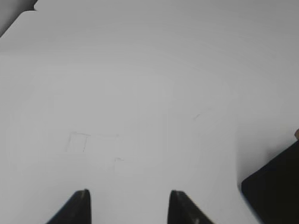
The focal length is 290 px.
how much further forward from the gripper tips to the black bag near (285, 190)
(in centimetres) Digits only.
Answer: 18.5
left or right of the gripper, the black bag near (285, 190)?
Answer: right
